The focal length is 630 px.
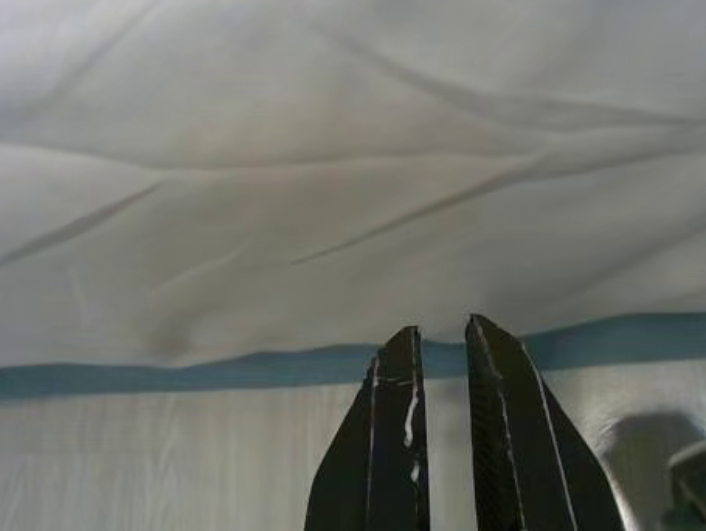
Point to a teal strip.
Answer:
[204,374]

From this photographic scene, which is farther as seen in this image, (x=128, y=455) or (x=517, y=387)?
(x=128, y=455)

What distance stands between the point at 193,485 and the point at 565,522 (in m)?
0.621

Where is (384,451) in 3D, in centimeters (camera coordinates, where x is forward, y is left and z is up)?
(7.8, -0.4, -2.3)

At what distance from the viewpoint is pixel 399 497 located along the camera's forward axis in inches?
2.83

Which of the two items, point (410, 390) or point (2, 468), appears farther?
point (2, 468)

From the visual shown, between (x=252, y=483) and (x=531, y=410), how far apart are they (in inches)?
22.28

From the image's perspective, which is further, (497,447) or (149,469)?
(149,469)

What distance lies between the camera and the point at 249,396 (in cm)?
62.7

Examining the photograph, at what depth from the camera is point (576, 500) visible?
6.8cm

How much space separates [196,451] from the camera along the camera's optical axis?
25.22 inches

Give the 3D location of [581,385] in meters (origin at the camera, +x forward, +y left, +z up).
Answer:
(0.506, -0.185, -0.098)

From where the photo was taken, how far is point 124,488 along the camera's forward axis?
0.670m

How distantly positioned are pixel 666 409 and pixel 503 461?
471 millimetres

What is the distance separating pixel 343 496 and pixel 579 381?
18.78 inches

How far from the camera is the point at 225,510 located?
1.990 ft

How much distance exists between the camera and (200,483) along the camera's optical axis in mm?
627

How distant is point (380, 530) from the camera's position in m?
0.068
